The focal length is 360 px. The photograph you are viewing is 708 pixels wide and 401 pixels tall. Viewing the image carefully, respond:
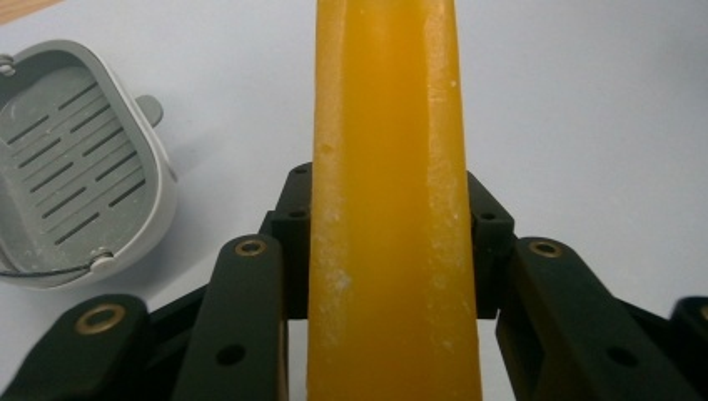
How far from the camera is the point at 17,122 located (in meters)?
0.193

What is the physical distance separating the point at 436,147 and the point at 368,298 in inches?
1.37

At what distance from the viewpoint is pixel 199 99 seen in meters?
0.244

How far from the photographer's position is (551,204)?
24.3cm

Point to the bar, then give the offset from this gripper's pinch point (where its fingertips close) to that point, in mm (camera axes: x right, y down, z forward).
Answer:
(388,101), offset (3, -17, -28)

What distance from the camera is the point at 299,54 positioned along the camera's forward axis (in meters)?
0.264

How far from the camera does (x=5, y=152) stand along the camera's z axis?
190 mm

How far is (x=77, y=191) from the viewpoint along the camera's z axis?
182mm

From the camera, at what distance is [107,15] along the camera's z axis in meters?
0.259

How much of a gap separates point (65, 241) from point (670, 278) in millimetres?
354

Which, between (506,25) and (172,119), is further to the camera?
(506,25)

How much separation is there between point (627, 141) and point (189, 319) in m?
0.314

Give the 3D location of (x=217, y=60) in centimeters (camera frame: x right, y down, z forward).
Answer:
(-9.6, -9.9, 25.5)

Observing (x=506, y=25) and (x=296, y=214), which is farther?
(x=506, y=25)

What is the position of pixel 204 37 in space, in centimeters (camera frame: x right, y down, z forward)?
(-10.8, -11.8, 26.1)

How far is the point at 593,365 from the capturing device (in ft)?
0.163

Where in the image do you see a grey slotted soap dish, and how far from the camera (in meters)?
[75,167], 0.185 meters

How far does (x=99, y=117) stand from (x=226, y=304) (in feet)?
0.591

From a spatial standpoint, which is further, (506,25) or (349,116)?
(506,25)
